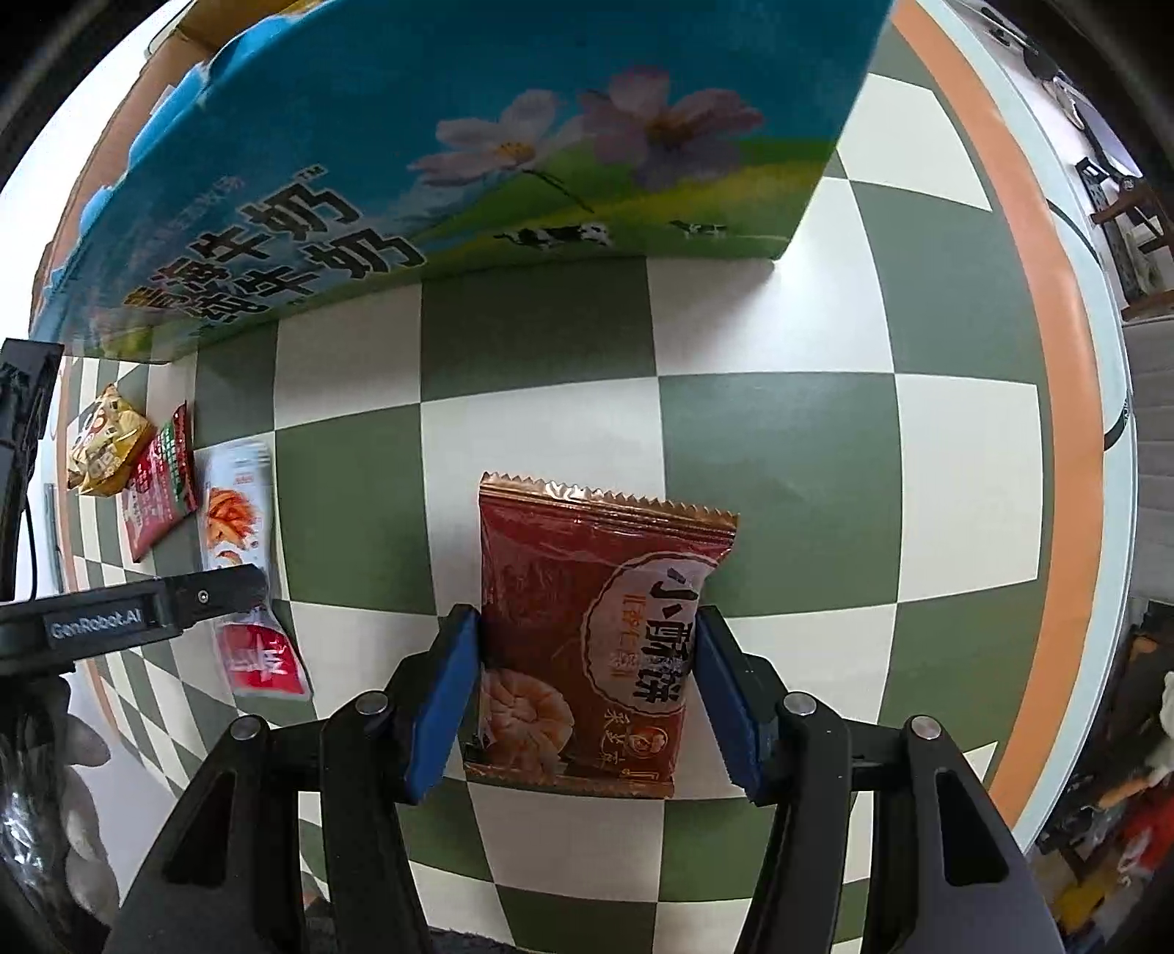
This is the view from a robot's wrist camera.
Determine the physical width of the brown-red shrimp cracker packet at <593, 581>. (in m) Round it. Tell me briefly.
The brown-red shrimp cracker packet at <593, 581> has a width of 0.05 metres.

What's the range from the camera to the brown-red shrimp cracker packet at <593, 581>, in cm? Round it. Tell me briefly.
Looking through the camera, the brown-red shrimp cracker packet at <593, 581> is about 10 centimetres away.

